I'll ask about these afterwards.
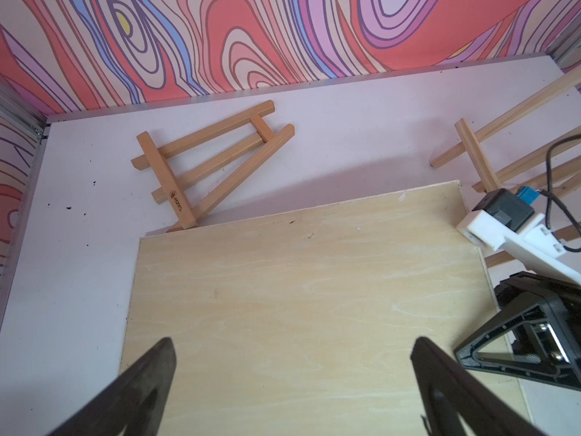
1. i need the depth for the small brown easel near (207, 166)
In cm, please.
43.9
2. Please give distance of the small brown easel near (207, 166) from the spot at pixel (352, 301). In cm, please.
32.2
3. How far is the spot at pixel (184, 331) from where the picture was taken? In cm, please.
31.9
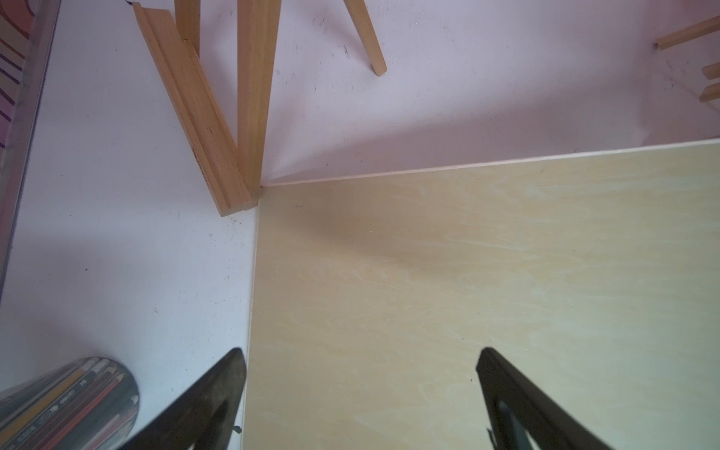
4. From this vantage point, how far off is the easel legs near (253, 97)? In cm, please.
15.1
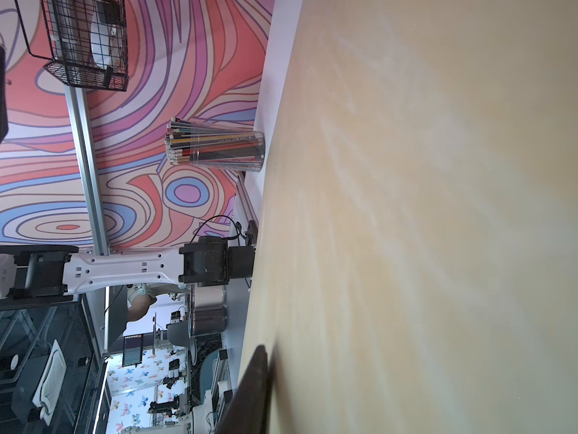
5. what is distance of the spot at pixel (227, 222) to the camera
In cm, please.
81.9
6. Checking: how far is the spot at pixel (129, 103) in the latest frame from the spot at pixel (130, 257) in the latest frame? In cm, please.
34.0
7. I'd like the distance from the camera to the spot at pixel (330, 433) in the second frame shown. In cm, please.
21.4
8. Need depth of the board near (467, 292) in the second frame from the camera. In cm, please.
18.0
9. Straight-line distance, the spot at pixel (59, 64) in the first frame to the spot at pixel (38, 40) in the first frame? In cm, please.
4.1
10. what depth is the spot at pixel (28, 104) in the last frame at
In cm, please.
50.3
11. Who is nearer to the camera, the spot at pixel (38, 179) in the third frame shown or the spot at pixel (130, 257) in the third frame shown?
spot at pixel (130, 257) in the third frame shown
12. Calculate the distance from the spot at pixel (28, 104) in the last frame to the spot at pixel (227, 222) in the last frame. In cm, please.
51.1
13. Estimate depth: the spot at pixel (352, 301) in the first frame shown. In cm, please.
29.5
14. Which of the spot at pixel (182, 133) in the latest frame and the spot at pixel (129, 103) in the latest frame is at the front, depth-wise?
spot at pixel (182, 133) in the latest frame
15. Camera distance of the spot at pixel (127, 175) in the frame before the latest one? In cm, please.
25.6
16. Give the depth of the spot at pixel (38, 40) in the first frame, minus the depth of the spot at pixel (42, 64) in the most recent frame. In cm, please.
-7.3
